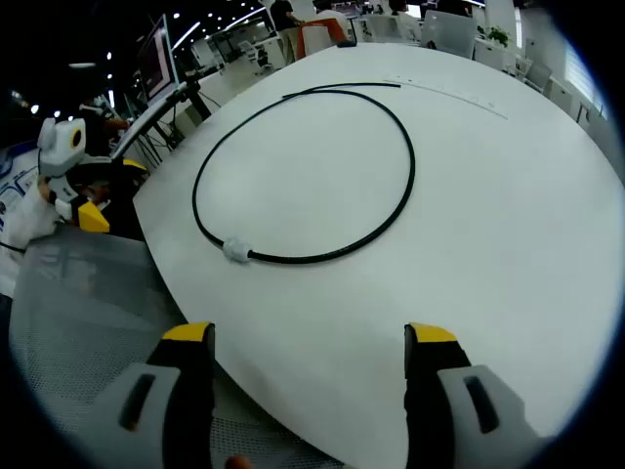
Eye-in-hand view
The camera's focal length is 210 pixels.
### I want to know how far the spot at 246,117 is from the camera. Answer in centimeters. Just the number.
40.1

### Figure out whether the spot at 242,73 or the spot at 342,399 is nearer the camera.
spot at 342,399

### Which is farther away in this picture, the spot at 357,314 or the spot at 184,117?
spot at 184,117

